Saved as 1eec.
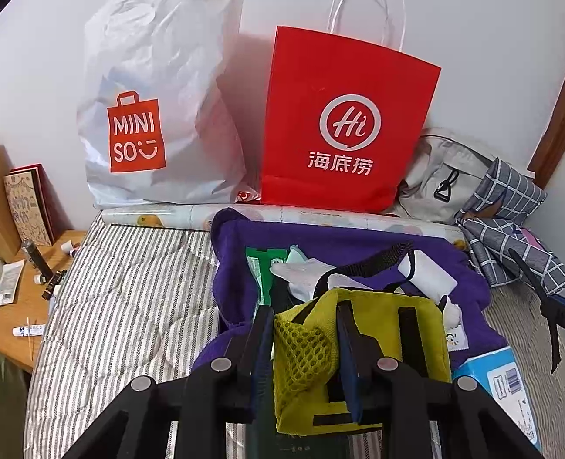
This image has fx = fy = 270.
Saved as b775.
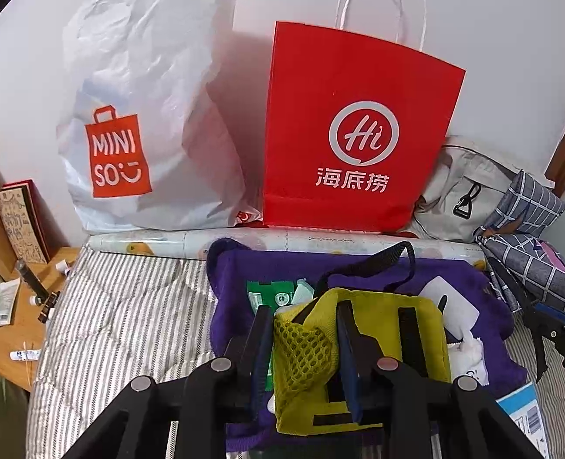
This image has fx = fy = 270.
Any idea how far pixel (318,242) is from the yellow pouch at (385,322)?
Approximately 19.5 centimetres
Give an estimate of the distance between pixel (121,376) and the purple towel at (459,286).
Approximately 42.6 centimetres
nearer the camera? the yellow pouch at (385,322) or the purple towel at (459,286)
The yellow pouch
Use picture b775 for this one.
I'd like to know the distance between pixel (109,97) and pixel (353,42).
Approximately 24.8 centimetres
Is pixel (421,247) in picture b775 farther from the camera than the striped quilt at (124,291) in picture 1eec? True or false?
True
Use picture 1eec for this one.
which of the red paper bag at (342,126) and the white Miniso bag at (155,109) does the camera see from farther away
The red paper bag
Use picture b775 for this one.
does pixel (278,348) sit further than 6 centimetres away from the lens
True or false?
True
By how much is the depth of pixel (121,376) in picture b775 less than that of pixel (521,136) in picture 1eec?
23.1 centimetres
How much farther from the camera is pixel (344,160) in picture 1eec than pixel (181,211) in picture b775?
7.3 centimetres
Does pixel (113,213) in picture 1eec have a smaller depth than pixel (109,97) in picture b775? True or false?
False
